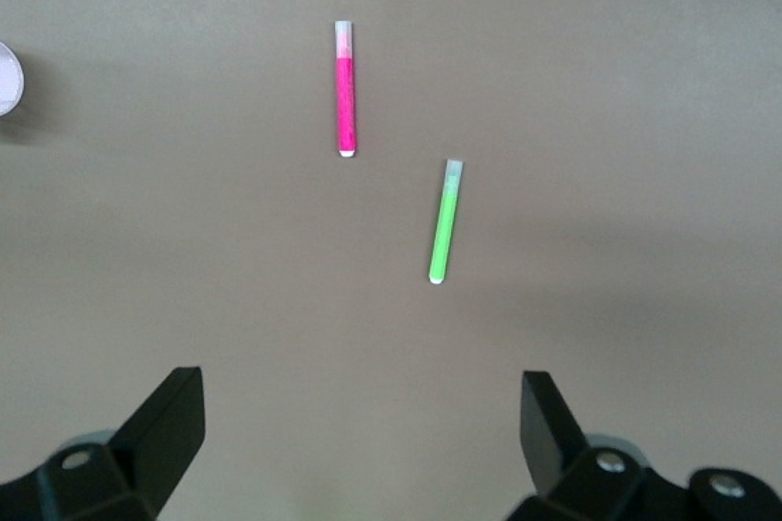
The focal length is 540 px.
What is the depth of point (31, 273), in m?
0.582
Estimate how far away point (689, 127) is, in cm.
55.1
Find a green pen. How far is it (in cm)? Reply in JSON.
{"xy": [454, 165], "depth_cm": 55.5}
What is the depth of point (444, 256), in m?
0.571
